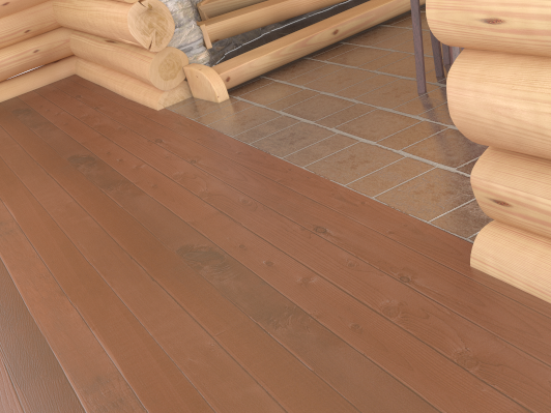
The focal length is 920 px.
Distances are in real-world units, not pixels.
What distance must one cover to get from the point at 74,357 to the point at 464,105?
6.58 ft

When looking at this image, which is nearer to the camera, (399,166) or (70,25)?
(399,166)

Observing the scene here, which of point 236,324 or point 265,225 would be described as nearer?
point 236,324

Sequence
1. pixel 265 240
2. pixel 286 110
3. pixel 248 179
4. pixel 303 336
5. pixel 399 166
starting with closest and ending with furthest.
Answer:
1. pixel 303 336
2. pixel 265 240
3. pixel 399 166
4. pixel 248 179
5. pixel 286 110

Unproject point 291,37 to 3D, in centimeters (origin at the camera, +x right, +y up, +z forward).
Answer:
(14, 144, 785)

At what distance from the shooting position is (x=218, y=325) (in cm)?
392

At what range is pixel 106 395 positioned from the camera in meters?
3.66

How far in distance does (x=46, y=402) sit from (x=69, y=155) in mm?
3718

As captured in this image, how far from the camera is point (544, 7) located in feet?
9.26

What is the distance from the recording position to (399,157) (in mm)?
5087

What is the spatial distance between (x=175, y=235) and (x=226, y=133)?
1.67 metres

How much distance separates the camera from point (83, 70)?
10.00 meters

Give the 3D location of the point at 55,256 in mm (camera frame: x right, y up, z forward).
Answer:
(-1250, -284, 5281)

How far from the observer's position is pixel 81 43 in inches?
388

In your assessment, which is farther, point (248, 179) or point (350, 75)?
point (350, 75)

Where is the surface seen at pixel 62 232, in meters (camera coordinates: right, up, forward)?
(-1.29, -0.16, 5.62)

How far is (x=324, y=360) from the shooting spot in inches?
134

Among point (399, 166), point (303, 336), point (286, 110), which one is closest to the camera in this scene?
point (303, 336)

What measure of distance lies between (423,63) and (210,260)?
7.32 feet

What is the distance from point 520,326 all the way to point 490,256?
45 cm

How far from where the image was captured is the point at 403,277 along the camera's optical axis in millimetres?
3812

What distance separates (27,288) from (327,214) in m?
1.67

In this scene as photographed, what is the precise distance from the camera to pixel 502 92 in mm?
3178
